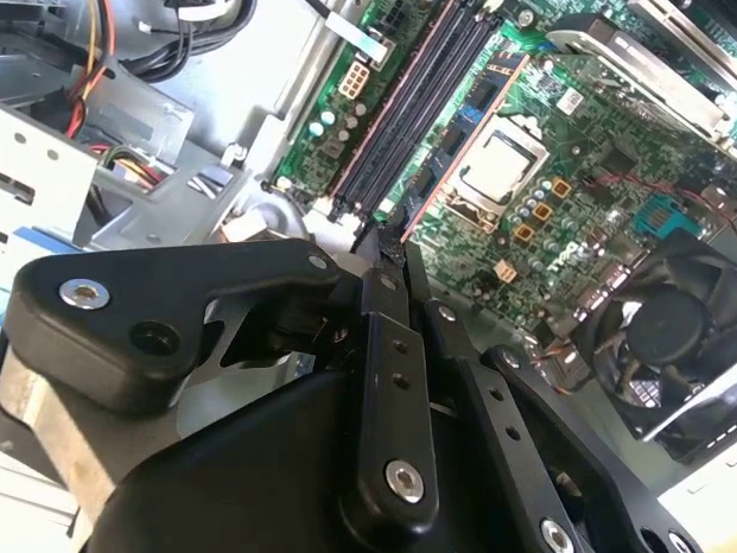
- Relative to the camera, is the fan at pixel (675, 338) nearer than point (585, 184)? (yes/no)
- yes
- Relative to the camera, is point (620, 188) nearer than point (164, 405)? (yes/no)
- no
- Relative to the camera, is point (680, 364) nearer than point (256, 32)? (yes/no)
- yes
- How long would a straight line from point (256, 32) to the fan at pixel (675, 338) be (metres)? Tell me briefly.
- approx 0.292 m
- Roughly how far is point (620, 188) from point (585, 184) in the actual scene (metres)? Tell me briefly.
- approx 0.025 m
